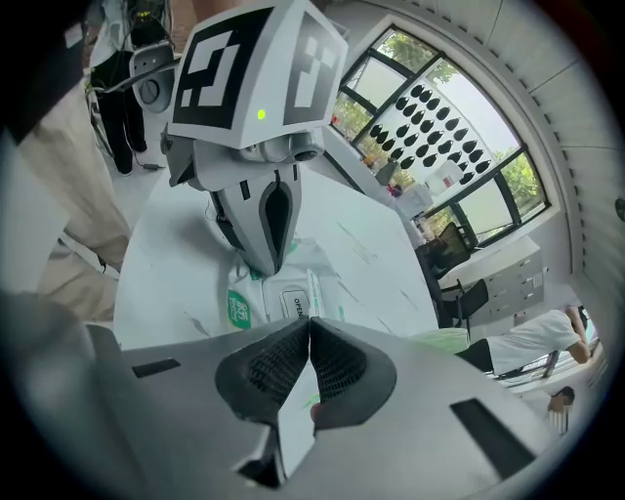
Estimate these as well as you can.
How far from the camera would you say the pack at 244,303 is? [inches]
5.0 in
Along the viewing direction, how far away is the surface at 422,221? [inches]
81.0 in
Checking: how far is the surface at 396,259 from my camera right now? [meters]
0.390 m
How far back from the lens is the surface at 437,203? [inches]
71.2 in
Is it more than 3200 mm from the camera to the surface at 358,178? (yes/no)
no
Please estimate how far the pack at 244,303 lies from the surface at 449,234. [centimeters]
209.6 cm
